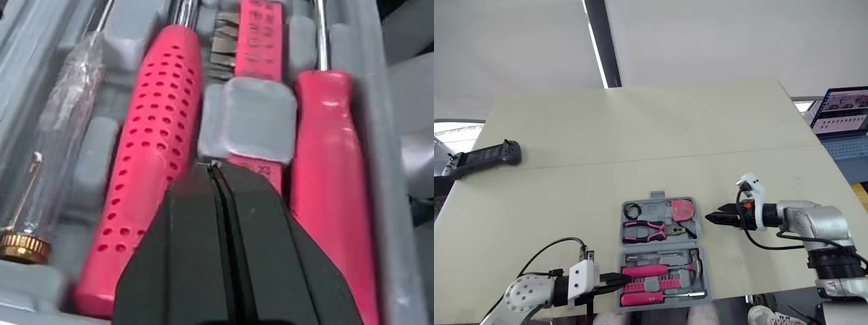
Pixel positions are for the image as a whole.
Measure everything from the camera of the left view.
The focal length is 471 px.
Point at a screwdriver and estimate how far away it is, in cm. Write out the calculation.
Position in the image: (328, 163)
Endpoints: (295, 149), (359, 141)
Size in pixels = √((359 - 295)² + (149 - 141)²) = 64 px
True size ≈ 2.0 cm
Distance = focal length · true size / size in pixels = 471 · 2.0 / 64 = 14.7 cm
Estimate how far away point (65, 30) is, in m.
0.165
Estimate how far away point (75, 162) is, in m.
0.138
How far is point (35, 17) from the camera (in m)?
0.162
